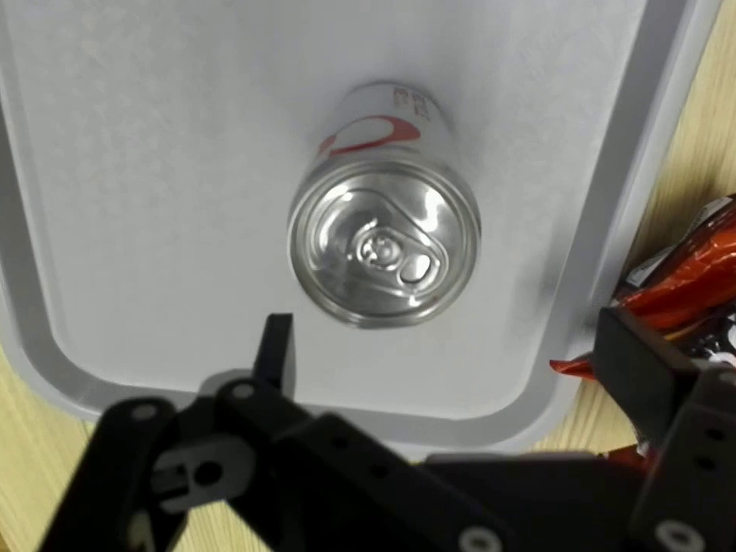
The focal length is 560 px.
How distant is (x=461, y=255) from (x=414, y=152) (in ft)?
0.104

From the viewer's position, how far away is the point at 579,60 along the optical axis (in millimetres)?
230

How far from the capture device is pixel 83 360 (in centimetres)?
31.5

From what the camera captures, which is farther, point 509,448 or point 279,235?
point 509,448

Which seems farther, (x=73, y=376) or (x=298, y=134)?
(x=73, y=376)

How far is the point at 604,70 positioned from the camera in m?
0.231

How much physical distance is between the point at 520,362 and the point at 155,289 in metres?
0.199

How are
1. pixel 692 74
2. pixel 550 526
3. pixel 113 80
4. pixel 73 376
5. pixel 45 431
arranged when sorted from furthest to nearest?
pixel 45 431, pixel 73 376, pixel 113 80, pixel 692 74, pixel 550 526

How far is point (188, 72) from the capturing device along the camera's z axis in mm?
234

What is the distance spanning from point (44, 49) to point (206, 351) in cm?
16.6

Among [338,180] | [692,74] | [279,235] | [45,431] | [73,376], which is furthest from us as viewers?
[45,431]

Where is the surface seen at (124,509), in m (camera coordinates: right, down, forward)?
(-0.035, 0.034, 0.080)

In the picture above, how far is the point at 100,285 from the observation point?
0.947 ft

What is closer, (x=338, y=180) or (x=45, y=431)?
(x=338, y=180)

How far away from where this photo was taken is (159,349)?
1.012ft

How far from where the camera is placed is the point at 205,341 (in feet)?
1.001

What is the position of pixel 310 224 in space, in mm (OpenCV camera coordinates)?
(-16, -14, 155)

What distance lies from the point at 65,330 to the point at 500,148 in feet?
0.816

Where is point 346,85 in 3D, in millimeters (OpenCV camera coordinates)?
(-9, -81, 236)

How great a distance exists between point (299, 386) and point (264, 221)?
10.3cm

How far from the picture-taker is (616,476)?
92 millimetres

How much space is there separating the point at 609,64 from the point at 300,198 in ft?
0.500

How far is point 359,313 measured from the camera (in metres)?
0.166
